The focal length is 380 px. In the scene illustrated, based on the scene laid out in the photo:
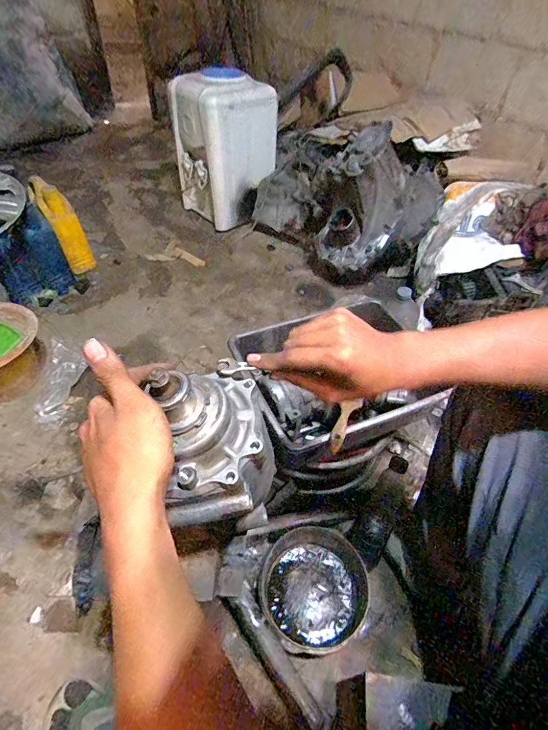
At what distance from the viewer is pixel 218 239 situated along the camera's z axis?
1522 mm

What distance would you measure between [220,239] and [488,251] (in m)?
0.964

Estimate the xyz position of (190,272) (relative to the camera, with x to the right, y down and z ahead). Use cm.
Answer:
(-30.4, -33.7, 136.6)

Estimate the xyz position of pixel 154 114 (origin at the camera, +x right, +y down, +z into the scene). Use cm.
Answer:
(-70.0, -146.6, 219.5)

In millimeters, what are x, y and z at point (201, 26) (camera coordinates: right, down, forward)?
(-347, -1620, 1795)

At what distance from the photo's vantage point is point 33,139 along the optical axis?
6.224ft

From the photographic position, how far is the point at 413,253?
1.301m

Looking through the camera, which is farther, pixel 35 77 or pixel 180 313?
pixel 35 77

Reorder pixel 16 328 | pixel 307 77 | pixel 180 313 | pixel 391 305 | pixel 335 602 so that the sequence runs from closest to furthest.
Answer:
pixel 335 602 → pixel 391 305 → pixel 16 328 → pixel 180 313 → pixel 307 77

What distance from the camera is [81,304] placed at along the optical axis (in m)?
1.217

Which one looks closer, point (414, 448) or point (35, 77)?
point (414, 448)

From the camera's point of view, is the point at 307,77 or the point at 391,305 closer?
the point at 391,305

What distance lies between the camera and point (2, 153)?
183.6 cm

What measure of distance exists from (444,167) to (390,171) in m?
0.307

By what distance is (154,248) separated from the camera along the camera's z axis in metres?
1.466

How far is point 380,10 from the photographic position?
128.5 centimetres

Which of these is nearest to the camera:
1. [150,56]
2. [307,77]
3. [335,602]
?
[335,602]

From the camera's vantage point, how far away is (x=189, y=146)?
1392 millimetres

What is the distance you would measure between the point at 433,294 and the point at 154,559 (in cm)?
107.3

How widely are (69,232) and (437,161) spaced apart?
1262 mm

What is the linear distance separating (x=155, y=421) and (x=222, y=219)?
1450 millimetres

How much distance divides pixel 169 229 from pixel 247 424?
139.6 cm

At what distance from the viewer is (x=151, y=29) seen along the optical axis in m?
1.887
